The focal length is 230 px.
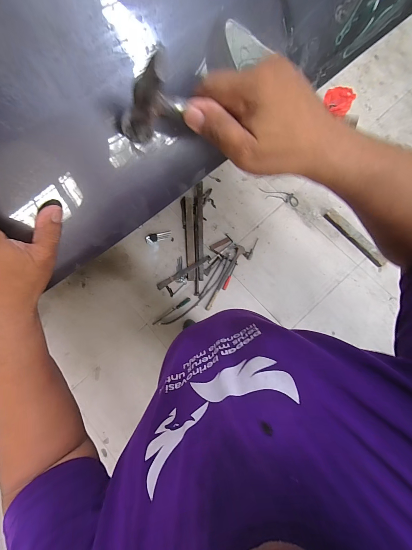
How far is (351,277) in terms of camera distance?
137.0 cm

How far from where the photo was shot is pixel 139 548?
19.0cm

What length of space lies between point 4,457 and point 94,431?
50.14 inches

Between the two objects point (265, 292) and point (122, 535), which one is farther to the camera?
point (265, 292)

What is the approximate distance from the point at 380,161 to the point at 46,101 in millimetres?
294

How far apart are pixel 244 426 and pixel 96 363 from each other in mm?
1361

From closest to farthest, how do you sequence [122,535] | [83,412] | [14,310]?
[122,535] → [14,310] → [83,412]

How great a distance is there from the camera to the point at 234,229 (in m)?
1.476

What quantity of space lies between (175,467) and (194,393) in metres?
0.089

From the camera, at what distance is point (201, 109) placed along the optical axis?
187 millimetres

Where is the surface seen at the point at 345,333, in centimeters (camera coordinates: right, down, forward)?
(77.6, 32.8, 132.9)

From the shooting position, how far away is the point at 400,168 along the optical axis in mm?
202

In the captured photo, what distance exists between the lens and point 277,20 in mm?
250

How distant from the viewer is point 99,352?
1.347 metres

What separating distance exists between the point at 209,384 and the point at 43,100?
350 mm

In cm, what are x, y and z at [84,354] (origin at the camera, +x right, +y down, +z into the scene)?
(-70.8, 46.0, 132.3)

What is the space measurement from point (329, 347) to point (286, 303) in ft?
3.901

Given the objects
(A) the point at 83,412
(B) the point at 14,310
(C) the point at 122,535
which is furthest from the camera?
(A) the point at 83,412

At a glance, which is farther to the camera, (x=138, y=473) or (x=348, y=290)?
(x=348, y=290)

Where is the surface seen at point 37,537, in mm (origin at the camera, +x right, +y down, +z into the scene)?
(-164, 254, 219)

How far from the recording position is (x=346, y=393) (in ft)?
0.646

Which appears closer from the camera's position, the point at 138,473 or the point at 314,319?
the point at 138,473

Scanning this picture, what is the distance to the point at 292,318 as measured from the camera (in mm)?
1366
